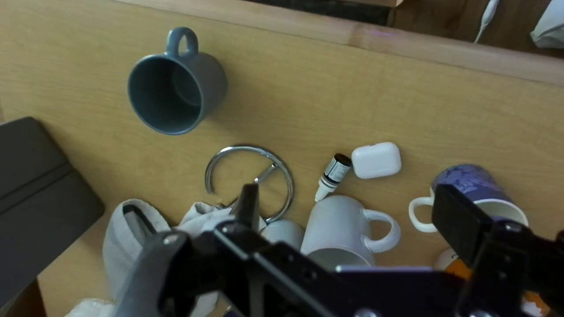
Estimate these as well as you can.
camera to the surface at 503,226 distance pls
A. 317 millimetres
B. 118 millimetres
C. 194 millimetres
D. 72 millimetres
B
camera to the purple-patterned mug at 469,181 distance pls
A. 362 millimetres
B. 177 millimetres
A
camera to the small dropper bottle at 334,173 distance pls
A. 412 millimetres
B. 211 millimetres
A
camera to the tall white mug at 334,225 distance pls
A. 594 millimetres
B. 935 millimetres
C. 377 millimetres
C
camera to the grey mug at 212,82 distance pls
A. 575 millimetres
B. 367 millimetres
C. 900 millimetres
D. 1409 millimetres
B
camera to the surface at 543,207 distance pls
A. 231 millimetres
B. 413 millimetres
B
